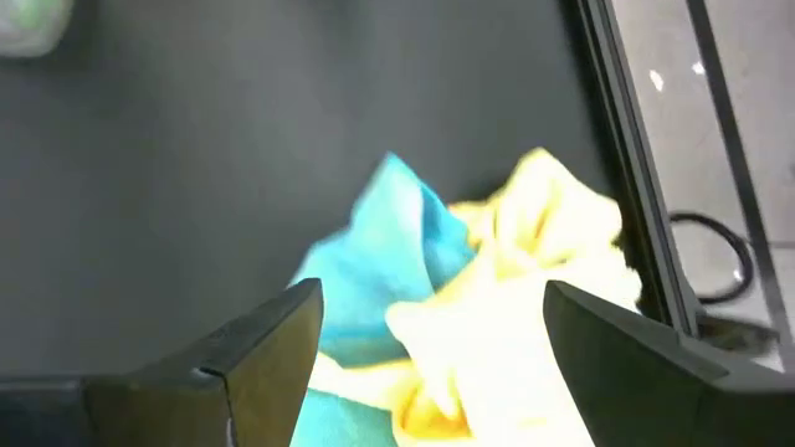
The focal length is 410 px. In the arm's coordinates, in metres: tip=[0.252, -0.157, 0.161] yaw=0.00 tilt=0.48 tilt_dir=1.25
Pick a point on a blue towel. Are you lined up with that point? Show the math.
Blue towel: at (385, 262)
Where the gripper would land: (382, 279)
Offset right in the picture ≈ 0.001 m
Offset up in the picture ≈ 0.010 m
Picture right, in the arm's axes = (cos(yaw), sin(yaw)) = (cos(0.00), sin(0.00)) = (1.000, 0.000)
Picture up, in the arm's axes = (-sin(yaw), cos(yaw)) = (0.000, 1.000)
Move = offset right × picture right + offset up × picture up = 0.001 × (1.000, 0.000) + 0.010 × (0.000, 1.000) = (0.001, 0.010) m
New position = tip + move = (0.252, -0.157) + (0.001, 0.010) = (0.253, -0.147) m
Distance to move = √(0.001² + 0.010²) = 0.010 m
Lined up (within 0.02 m)? 0.010 < 0.02, so yes
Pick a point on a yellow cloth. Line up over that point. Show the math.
Yellow cloth: at (476, 392)
Where the gripper would land: (382, 279)
Offset right in the picture ≈ 0.041 m
Offset up in the picture ≈ -0.053 m
Picture right, in the arm's axes = (cos(yaw), sin(yaw)) = (cos(0.00), sin(0.00)) = (1.000, 0.000)
Picture up, in the arm's axes = (-sin(yaw), cos(yaw)) = (0.000, 1.000)
Move = offset right × picture right + offset up × picture up = 0.041 × (1.000, 0.000) + (-0.053) × (0.000, 1.000) = (0.041, -0.053) m
New position = tip + move = (0.252, -0.157) + (0.041, -0.053) = (0.293, -0.210) m
Distance to move = √(0.041² + (-0.053)²) = 0.067 m
Lined up before the move (within 0.02 m)? 0.067 ≥ 0.02, so no
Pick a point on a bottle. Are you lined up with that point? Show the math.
Bottle: at (29, 42)
Where the gripper would land: (382, 279)
Offset right in the picture ≈ -0.204 m
Offset up in the picture ≈ 0.135 m
Picture right, in the arm's axes = (cos(yaw), sin(yaw)) = (cos(0.00), sin(0.00)) = (1.000, 0.000)
Picture up, in the arm's axes = (-sin(yaw), cos(yaw)) = (0.000, 1.000)
Move = offset right × picture right + offset up × picture up = -0.204 × (1.000, 0.000) + 0.135 × (0.000, 1.000) = (-0.204, 0.135) m
New position = tip + move = (0.252, -0.157) + (-0.204, 0.135) = (0.048, -0.022) m
Distance to move = √((-0.204)² + 0.135²) = 0.245 m
Lined up (within 0.02 m)? 0.245 ≥ 0.02, so no
